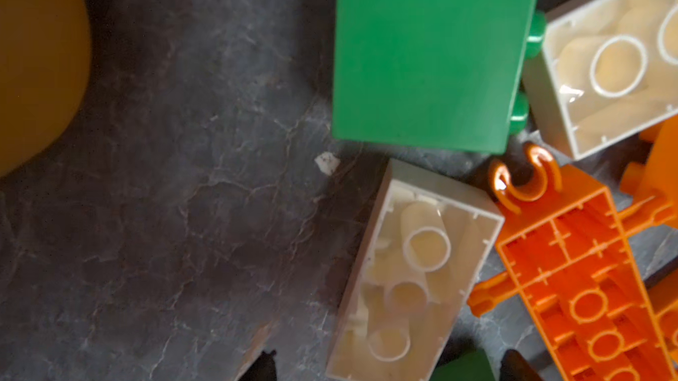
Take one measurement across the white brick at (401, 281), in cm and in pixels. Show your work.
Actual size ≈ 3.3 cm
Edge pixels: (354, 265), (464, 303)
Size in pixels = sqrt((464 - 354)^2 + (303 - 265)^2) = 116 px
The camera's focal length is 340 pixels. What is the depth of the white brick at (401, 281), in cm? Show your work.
Depth = focal length * actual size / size in pixels = 340 * 3.3 / 116 = 9.7 cm
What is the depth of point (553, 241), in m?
0.09
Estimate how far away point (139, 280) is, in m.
0.12
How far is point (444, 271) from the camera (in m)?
0.10
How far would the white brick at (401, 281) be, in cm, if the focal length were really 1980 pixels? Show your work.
Depth = focal length * actual size / size in pixels = 1980 * 3.3 / 116 = 56.3 cm
